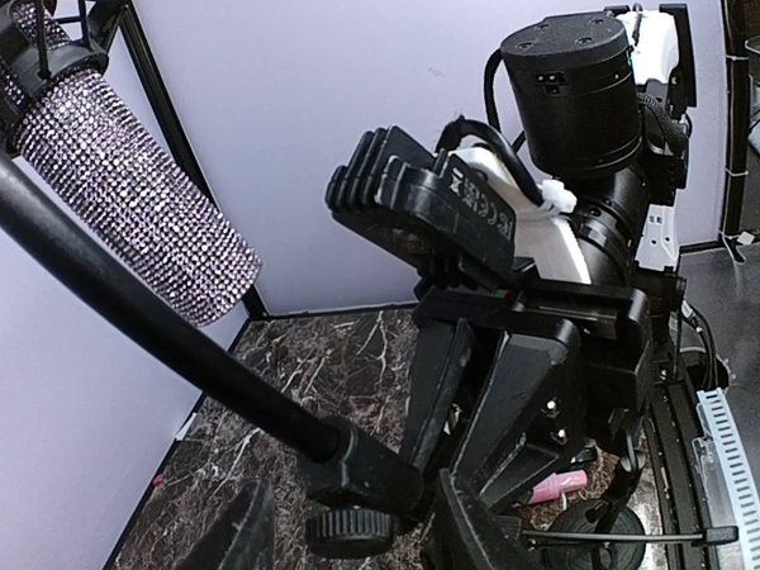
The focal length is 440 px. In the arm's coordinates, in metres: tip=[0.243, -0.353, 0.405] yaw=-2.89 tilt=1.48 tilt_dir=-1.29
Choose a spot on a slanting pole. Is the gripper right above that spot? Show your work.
Slanting pole: at (115, 297)
Going straight down, the gripper lands at: (356, 500)
Gap right in the image ≈ -0.024 m
Gap up in the image ≈ 0.005 m
Image right, in the arm's axes = (cos(yaw), sin(yaw)) = (cos(-2.89), sin(-2.89)) = (-0.969, -0.249)
Image up, in the arm's axes = (-sin(yaw), cos(yaw)) = (0.249, -0.969)
Move = gap right × image right + gap up × image up = -0.024 × (-0.969, -0.249) + 0.005 × (0.249, -0.969) = (0.025, 0.001) m
New position = tip + move = (0.243, -0.353) + (0.025, 0.001) = (0.268, -0.352) m
Distance to move = √(0.025² + 0.001²) = 0.025 m
Lined up (within 0.02 m)? 0.025 ≥ 0.02, so no
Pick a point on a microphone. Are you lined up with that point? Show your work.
Microphone: at (128, 204)
Going straight down, the gripper lands at: (356, 500)
Gap right in the image ≈ -0.049 m
Gap up in the image ≈ 0.060 m
Image right, in the arm's axes = (cos(yaw), sin(yaw)) = (cos(-2.89), sin(-2.89)) = (-0.969, -0.249)
Image up, in the arm's axes = (-sin(yaw), cos(yaw)) = (0.249, -0.969)
Move = gap right × image right + gap up × image up = -0.049 × (-0.969, -0.249) + 0.060 × (0.249, -0.969) = (0.062, -0.046) m
New position = tip + move = (0.243, -0.353) + (0.062, -0.046) = (0.305, -0.399) m
Distance to move = √(0.062² + (-0.046)²) = 0.077 m
Lined up (within 0.02 m)? 0.077 ≥ 0.02, so no
